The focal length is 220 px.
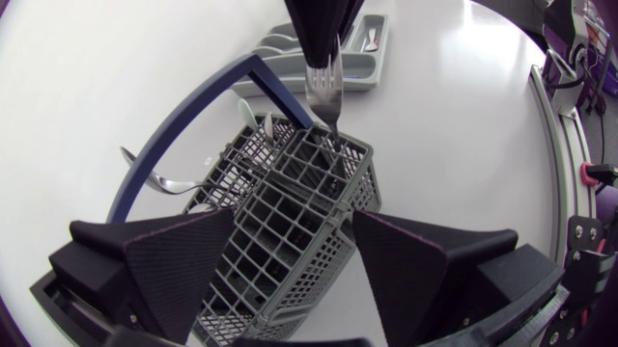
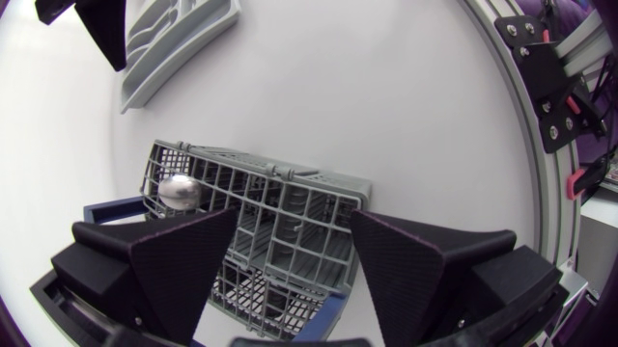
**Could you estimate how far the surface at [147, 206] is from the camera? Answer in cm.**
18.9

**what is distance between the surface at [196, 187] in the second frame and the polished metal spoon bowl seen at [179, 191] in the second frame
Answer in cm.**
1.5

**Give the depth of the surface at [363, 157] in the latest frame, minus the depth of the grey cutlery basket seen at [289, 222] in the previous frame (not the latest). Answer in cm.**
7.9

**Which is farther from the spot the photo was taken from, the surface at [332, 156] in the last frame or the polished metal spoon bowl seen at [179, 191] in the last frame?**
surface at [332, 156] in the last frame

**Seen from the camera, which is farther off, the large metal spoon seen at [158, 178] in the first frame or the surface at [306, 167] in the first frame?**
surface at [306, 167] in the first frame

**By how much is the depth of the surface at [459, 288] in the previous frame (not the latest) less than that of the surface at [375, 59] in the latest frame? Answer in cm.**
19.4

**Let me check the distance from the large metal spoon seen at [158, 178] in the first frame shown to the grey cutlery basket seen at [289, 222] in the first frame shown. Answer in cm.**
10.3

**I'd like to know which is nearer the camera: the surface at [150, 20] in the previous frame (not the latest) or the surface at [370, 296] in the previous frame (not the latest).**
surface at [370, 296] in the previous frame (not the latest)

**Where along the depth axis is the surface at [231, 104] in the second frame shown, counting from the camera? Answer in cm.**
30.5

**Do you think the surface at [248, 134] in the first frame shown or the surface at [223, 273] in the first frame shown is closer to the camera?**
surface at [223, 273] in the first frame shown

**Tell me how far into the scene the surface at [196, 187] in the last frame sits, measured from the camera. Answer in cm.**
15.8

